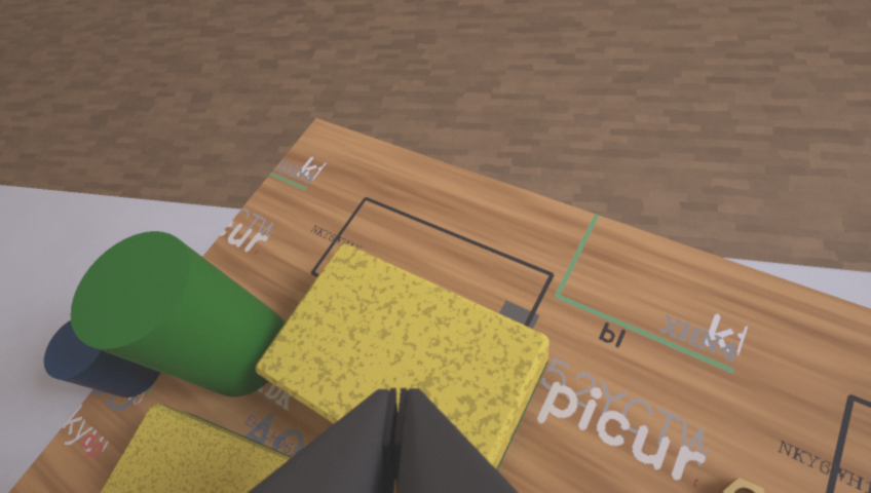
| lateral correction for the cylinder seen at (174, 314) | left |
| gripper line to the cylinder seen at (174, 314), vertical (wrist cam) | up by 14 mm |
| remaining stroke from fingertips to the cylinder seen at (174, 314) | 37 mm |
